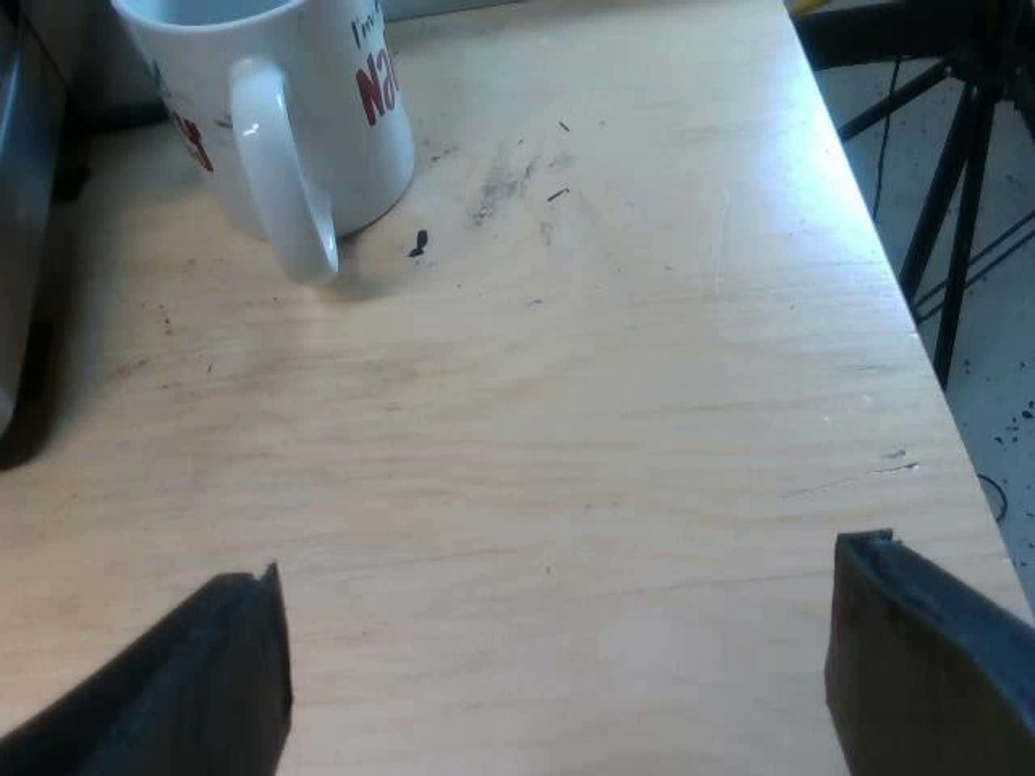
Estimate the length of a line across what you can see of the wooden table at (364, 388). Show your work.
Actual size ≈ 29.8 cm
Endpoints: (44, 388), (938, 388)
Size in pixels = 938 - 44 = 894 px
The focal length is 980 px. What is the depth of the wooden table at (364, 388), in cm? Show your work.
Distance = focal length × actual size / size in pixels = 980 × 29.8 / 894 = 32.7 cm
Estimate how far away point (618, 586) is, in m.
0.287
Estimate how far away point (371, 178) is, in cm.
35.7
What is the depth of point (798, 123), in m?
0.383
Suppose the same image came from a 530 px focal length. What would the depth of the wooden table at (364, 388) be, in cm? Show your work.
Distance = focal length × actual size / size in pixels = 530 × 29.8 / 894 = 17.7 cm
